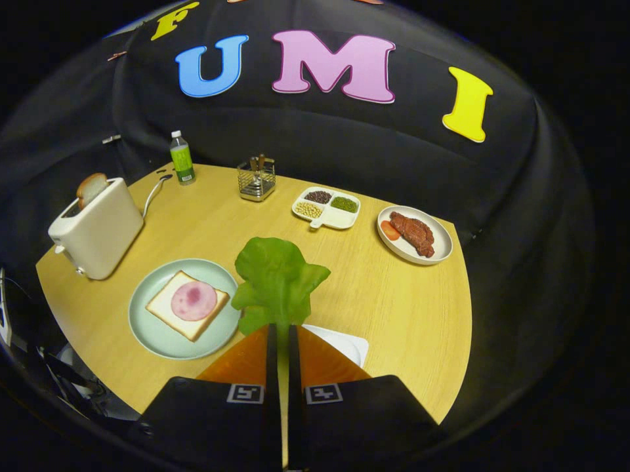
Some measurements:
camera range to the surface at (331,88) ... 459 mm.
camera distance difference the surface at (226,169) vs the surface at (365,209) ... 148 mm.
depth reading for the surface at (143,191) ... 559 mm.
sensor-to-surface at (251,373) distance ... 78 mm.
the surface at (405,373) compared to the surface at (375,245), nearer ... The surface at (405,373).
